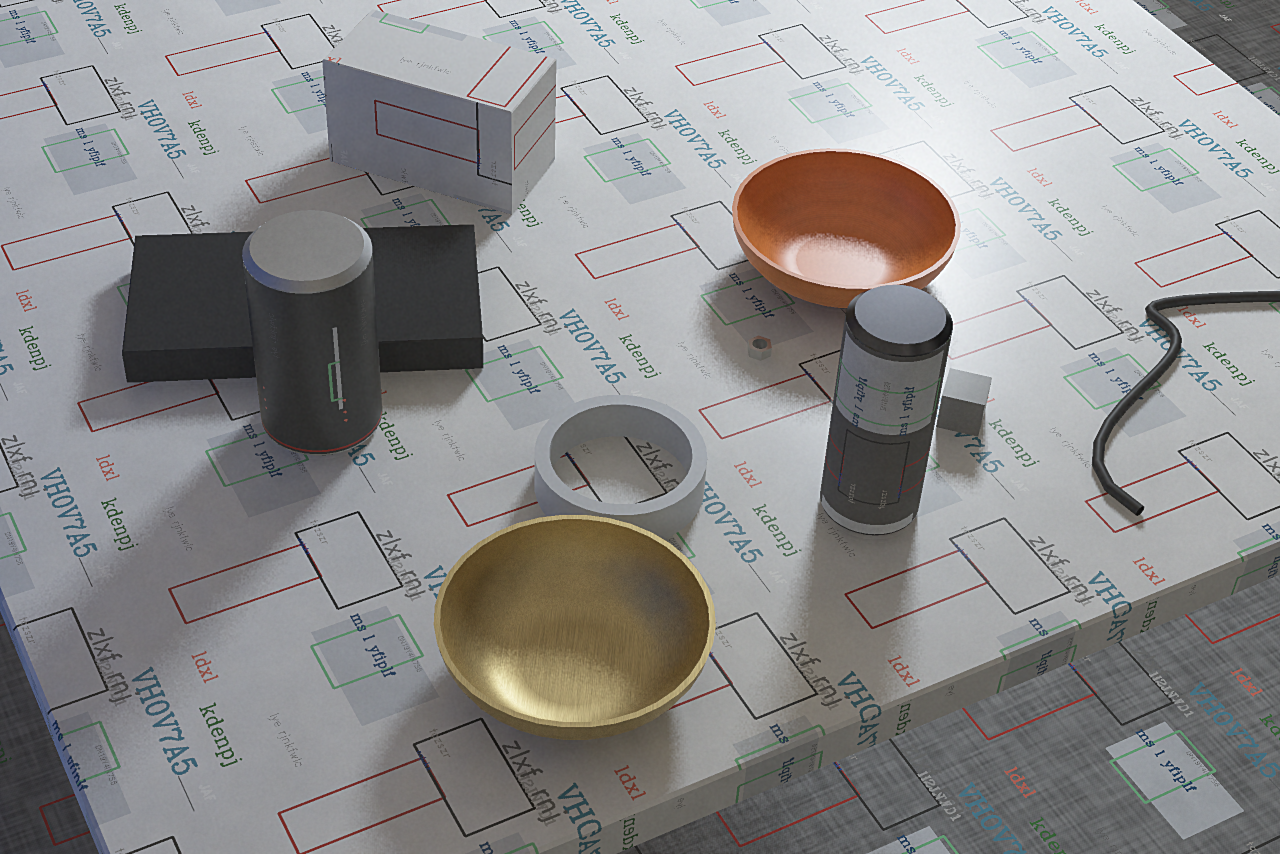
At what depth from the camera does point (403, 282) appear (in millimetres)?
1191

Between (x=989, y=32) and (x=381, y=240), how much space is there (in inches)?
19.35

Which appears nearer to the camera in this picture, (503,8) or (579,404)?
(579,404)

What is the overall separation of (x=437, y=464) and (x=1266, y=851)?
119.1 cm

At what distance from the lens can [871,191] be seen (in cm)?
128.0

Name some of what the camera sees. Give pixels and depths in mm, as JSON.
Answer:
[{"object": "bowl", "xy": [574, 626], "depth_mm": 1032}]

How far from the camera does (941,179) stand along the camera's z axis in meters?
1.324

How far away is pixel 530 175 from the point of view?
1288 mm

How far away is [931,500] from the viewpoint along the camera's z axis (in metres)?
1.113

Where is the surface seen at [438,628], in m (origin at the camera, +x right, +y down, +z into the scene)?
(-0.096, 0.096, 0.981)

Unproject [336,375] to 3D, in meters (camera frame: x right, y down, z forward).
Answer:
(-0.158, -0.027, 1.077)

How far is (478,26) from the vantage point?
1.432 metres

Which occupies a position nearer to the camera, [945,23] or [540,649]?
[540,649]

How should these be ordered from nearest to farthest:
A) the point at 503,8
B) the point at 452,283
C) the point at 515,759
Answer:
the point at 515,759, the point at 452,283, the point at 503,8

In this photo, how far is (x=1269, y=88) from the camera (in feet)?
9.682

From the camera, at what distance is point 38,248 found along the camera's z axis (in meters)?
1.237

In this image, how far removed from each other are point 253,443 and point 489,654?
203mm

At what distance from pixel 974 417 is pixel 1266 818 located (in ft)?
3.441
